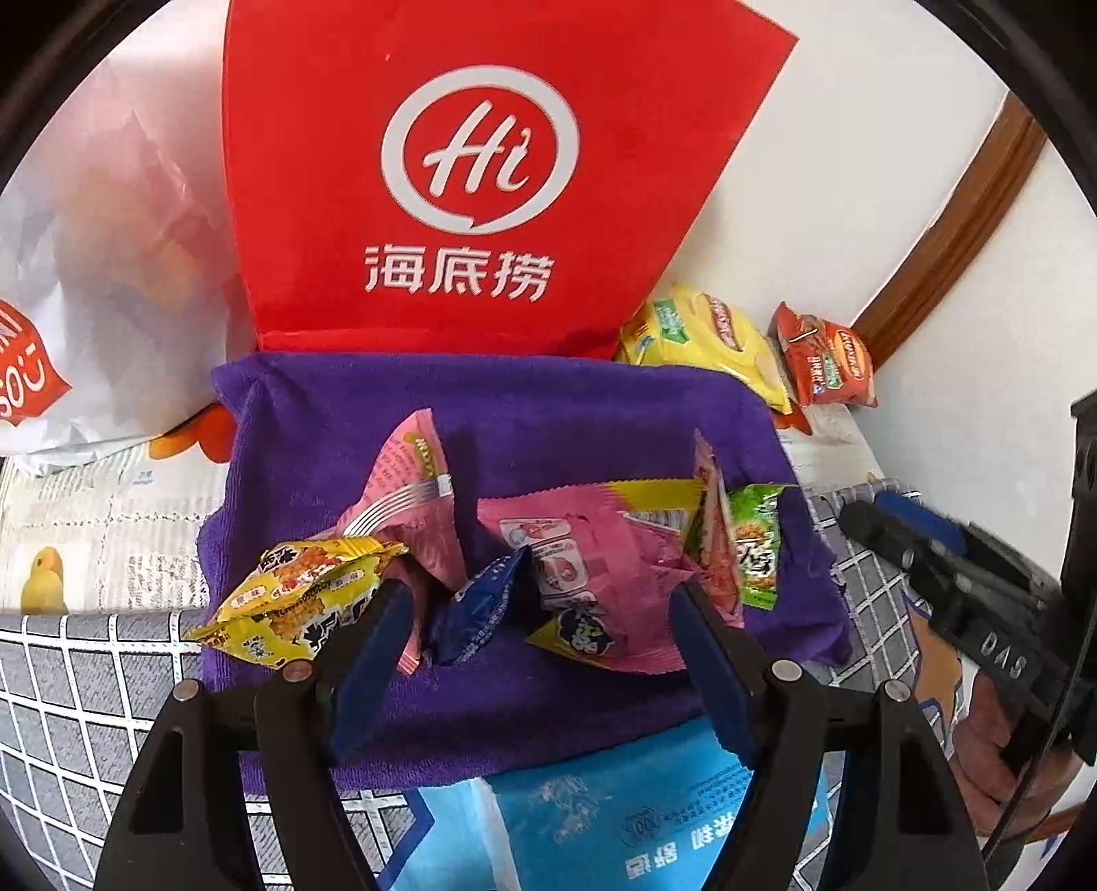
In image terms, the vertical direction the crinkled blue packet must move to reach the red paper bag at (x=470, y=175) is up.
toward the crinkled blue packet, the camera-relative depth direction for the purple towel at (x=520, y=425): closer
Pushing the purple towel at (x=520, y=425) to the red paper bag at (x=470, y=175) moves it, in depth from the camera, closer
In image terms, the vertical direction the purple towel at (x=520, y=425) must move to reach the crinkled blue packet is down.
